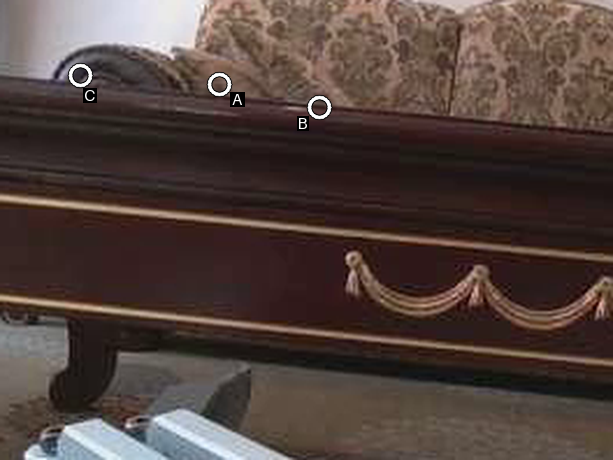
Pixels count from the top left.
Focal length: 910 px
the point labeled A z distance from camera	2.07 meters
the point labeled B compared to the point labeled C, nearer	the point labeled B
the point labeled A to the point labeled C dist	0.29 meters
